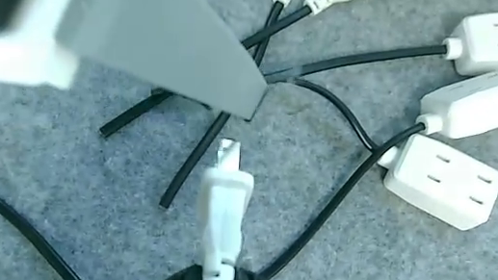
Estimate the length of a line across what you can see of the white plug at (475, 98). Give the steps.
Physical size ≈ 3.0 cm
Endpoints: (470, 79), (486, 131)
Size in pixels = √((486 − 470)² + (131 − 79)²) = 54 px
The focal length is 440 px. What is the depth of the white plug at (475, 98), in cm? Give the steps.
Distance = focal length × physical size / size in pixels = 440 × 3.0 / 54 = 24.4 cm
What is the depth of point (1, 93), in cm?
23.6
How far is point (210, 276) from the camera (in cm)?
12.2
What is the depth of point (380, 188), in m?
0.24
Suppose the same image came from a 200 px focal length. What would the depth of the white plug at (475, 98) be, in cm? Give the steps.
Distance = focal length × physical size / size in pixels = 200 × 3.0 / 54 = 11.1 cm
